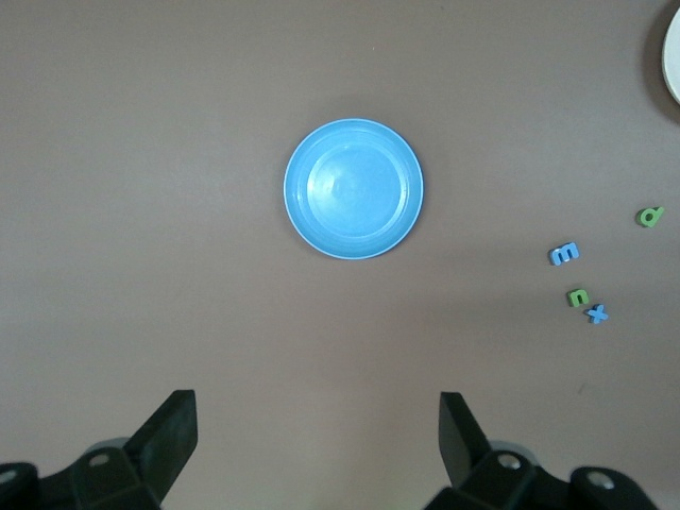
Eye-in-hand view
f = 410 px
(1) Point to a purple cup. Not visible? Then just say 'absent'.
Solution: absent
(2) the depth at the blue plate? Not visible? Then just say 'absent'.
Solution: Approx. 609 mm
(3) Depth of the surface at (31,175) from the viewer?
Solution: Approx. 636 mm
